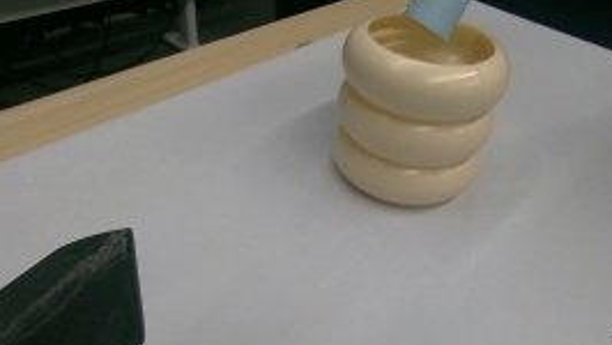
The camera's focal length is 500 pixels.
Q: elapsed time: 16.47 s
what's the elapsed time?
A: The elapsed time is 16.47 s.
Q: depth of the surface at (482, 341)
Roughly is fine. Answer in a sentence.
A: The depth is 251 millimetres.
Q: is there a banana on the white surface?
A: No, there's no banana on it.
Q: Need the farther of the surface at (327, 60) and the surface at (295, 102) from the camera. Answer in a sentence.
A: The surface at (327, 60) is more distant.
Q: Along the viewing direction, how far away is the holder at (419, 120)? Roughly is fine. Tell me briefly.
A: Maybe 289 millimetres.
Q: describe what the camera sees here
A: A cream ringed cup with a light blue object sticking into its top sits on a white surface with a wooden edge, and a dark gripper finger shows at the lower left.
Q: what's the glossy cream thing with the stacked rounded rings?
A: a ringed cup or holder
